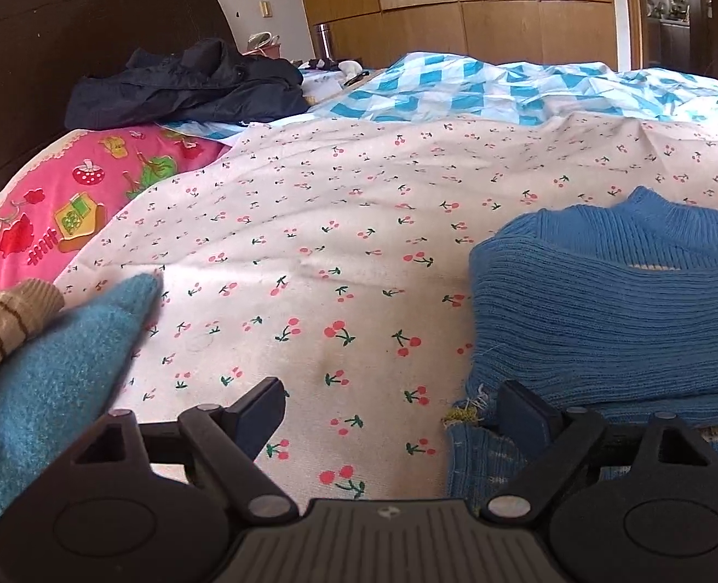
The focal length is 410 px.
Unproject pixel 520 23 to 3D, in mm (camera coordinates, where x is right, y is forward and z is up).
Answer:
(802, 1641, 1383)

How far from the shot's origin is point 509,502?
0.192 feet

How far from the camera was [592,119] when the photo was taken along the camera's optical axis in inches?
16.93

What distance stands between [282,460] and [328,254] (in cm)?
15.4

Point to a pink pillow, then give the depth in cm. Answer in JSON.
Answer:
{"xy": [73, 201], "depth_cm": 40.3}

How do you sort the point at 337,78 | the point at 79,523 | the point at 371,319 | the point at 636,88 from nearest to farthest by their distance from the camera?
the point at 79,523
the point at 371,319
the point at 636,88
the point at 337,78

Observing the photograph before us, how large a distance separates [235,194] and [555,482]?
0.43m

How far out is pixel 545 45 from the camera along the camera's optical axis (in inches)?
65.94

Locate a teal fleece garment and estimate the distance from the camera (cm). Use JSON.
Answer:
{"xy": [46, 381], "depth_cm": 18.0}

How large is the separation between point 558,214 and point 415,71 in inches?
34.13

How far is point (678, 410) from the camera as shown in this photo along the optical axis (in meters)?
0.12

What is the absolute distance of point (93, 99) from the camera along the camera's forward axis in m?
0.53

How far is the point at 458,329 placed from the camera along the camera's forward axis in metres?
0.21

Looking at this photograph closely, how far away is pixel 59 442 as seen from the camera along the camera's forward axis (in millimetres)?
167

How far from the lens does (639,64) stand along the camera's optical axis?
189.9cm

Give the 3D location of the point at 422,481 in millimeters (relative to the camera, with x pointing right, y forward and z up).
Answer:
(24, 146, -74)

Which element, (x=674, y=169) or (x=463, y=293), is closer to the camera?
(x=463, y=293)

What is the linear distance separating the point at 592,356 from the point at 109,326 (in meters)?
0.28

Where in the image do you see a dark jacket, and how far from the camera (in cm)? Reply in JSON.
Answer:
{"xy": [188, 86], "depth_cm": 58.3}

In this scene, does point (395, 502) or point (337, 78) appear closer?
point (395, 502)
